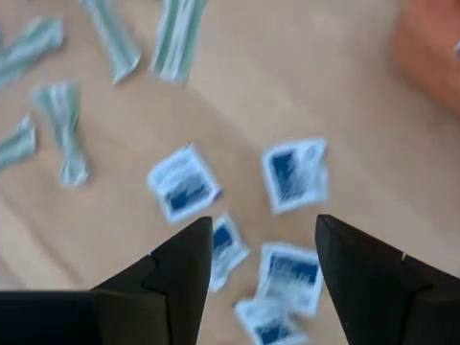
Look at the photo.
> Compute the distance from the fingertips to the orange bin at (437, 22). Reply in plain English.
The gap between the jaw tips and the orange bin at (437, 22) is about 20.0 cm.
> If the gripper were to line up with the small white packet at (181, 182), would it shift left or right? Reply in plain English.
In the photo, the small white packet at (181, 182) is found to the left of the gripper.
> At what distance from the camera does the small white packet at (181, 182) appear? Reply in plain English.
The small white packet at (181, 182) has a depth from the camera of 24.6 cm.
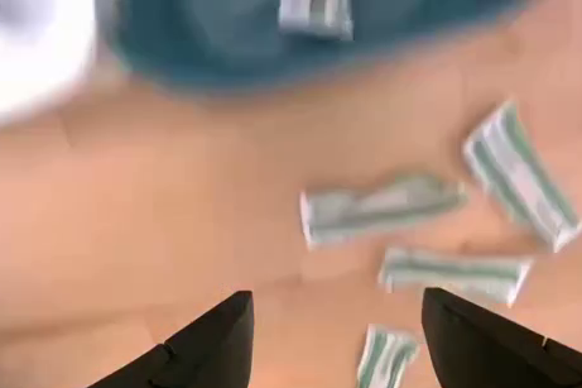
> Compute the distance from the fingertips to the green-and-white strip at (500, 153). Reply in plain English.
The gap between the jaw tips and the green-and-white strip at (500, 153) is about 14.8 cm.
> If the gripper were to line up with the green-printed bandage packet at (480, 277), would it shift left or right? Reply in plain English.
In the photo, the green-printed bandage packet at (480, 277) is found to the right of the gripper.
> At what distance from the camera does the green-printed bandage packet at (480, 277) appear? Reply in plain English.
The green-printed bandage packet at (480, 277) has a depth from the camera of 22.8 cm.
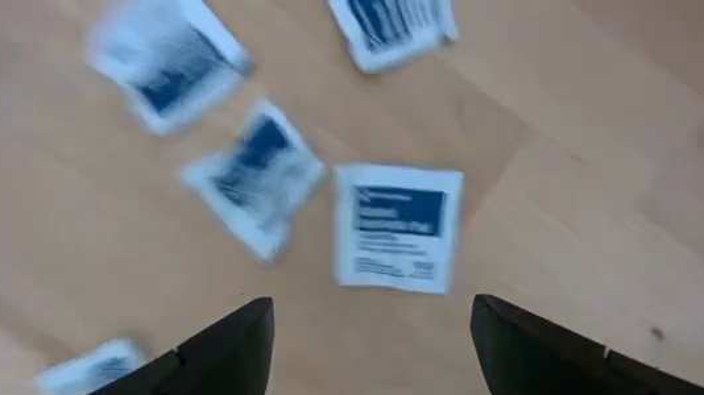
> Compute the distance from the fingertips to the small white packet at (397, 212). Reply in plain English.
The gap between the jaw tips and the small white packet at (397, 212) is about 6.9 cm.
